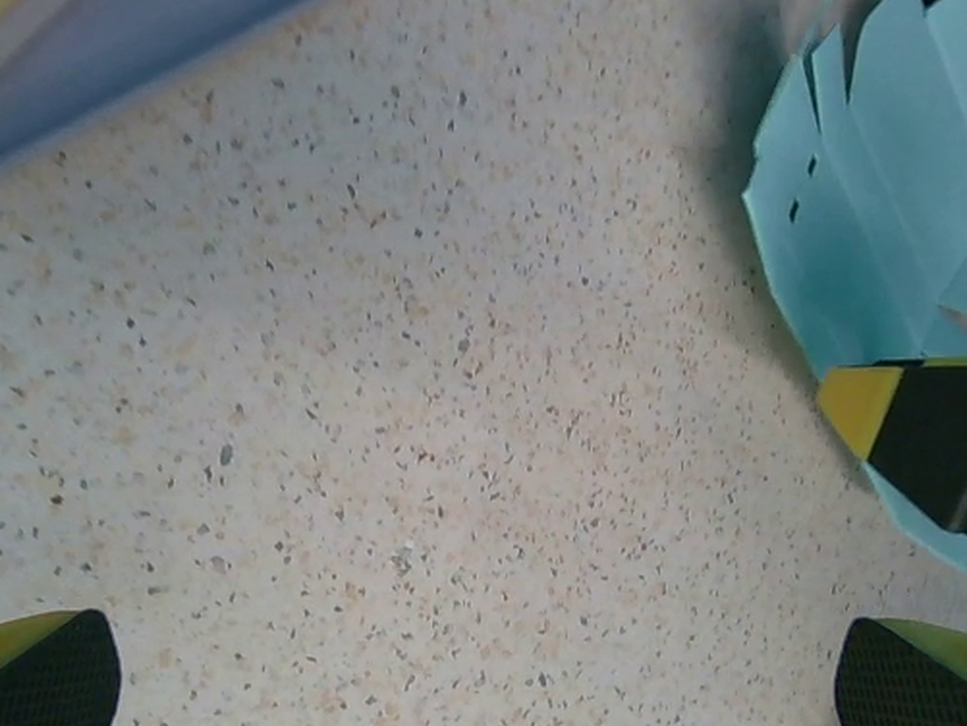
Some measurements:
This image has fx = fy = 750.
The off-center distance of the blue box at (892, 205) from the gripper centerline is 24.2 cm to the right.
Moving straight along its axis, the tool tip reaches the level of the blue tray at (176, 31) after 14.6 cm.
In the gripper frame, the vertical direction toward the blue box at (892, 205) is down.
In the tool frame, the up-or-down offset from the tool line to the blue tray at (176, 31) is 6.5 cm up.
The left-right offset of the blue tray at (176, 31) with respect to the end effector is 7.9 cm to the left.
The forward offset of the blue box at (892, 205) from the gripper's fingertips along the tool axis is 37.1 cm.
